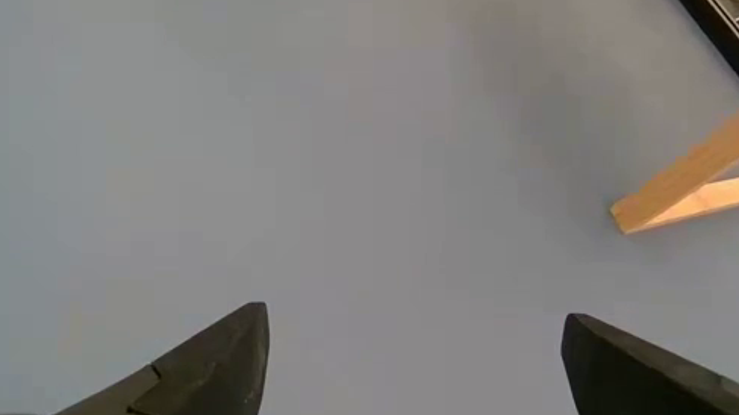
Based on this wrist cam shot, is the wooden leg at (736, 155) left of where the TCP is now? No
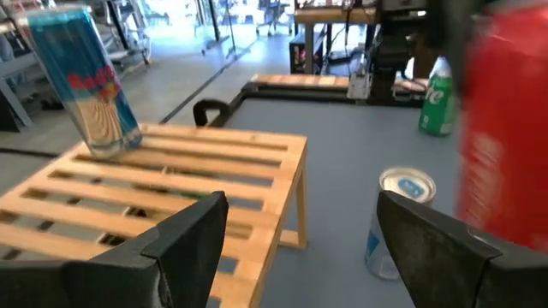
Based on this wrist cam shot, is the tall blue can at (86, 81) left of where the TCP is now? Yes
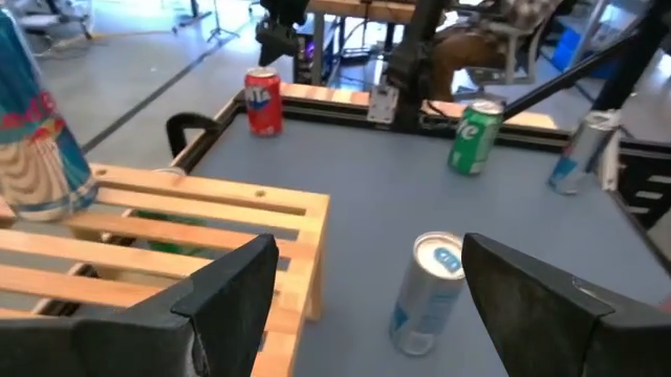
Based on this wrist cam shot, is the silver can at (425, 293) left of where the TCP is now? No
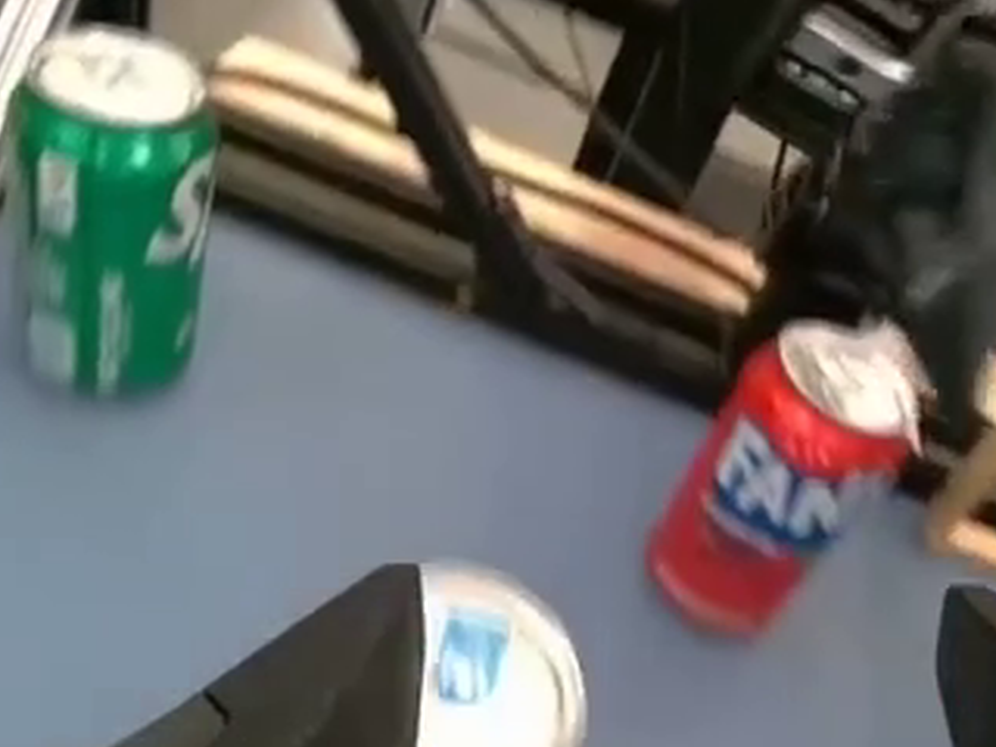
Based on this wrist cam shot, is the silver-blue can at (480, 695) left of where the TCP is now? Yes
